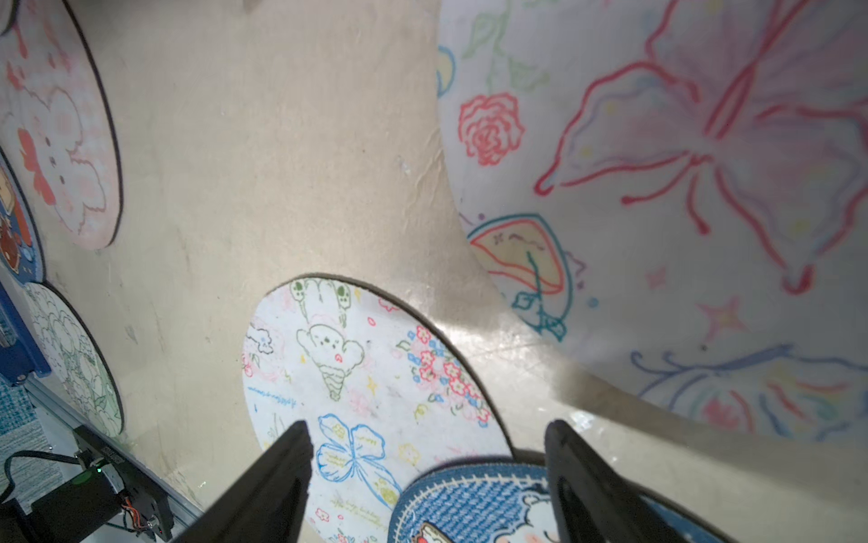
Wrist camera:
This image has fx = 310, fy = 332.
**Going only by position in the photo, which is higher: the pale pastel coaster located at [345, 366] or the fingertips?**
the pale pastel coaster located at [345, 366]

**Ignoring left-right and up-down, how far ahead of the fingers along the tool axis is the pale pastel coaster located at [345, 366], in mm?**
52

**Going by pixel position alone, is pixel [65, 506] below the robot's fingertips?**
yes

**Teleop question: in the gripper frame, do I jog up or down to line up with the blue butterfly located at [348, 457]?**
down

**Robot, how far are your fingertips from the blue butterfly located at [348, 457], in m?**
0.098

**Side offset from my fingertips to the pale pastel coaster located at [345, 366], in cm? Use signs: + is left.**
4.2

